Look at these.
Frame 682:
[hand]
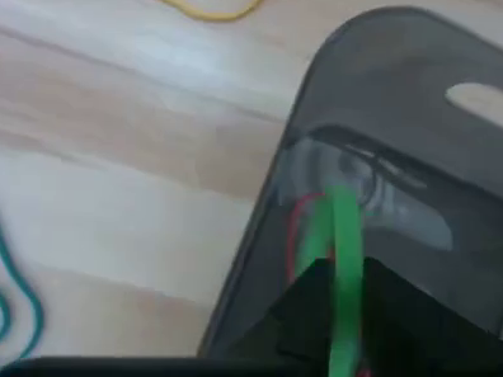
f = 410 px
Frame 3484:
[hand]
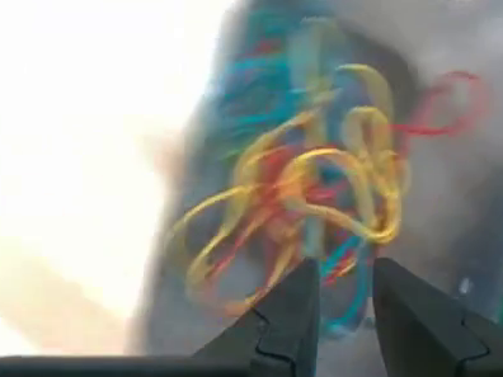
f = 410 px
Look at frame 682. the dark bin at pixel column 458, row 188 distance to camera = 18.5 centimeters.
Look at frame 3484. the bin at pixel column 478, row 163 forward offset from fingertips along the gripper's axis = 18.0 centimeters.
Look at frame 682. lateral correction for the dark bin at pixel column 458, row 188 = Right.
